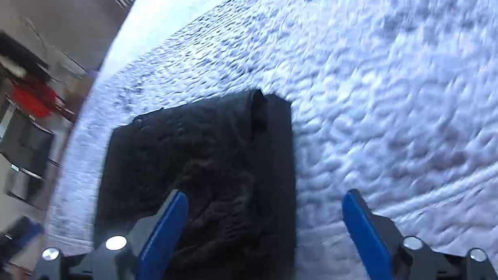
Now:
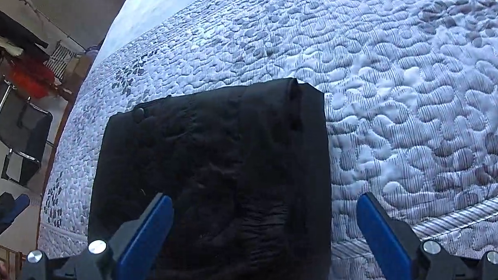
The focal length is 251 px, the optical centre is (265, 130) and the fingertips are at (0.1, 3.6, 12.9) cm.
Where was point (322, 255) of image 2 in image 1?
[287, 239]
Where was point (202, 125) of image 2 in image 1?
[184, 129]
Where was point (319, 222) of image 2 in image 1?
[282, 207]
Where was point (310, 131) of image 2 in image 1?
[274, 133]
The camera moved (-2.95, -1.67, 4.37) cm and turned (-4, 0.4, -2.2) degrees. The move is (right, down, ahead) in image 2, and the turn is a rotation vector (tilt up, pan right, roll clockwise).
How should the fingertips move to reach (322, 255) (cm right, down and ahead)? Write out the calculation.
In image 1: (287, 239)
Lens distortion: too large to triangulate
Depth ≈ 17.3 cm
Right of the camera ≈ 4.4 cm
Down from the camera ≈ 9.7 cm
Offset = (right, down, depth) - fingertips = (4.4, 9.7, 17.3) - (0.1, 3.6, 12.9) = (4.3, 6.1, 4.4) cm
Is that point where the fingertips would close? no
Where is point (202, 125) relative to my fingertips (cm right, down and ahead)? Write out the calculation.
In image 1: (184, 129)
Lens distortion: too large to triangulate
Depth ≈ 19.5 cm
Right of the camera ≈ -5.1 cm
Down from the camera ≈ -0.4 cm
Offset = (right, down, depth) - fingertips = (-5.1, -0.4, 19.5) - (0.1, 3.6, 12.9) = (-5.2, -4.0, 6.6) cm
Is that point where the fingertips would close? no
